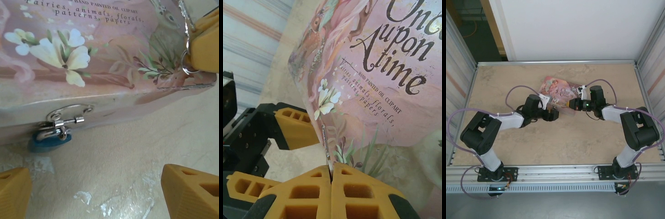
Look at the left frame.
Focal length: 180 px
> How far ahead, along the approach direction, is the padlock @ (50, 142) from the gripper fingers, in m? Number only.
0.019
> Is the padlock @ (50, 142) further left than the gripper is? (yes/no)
Yes
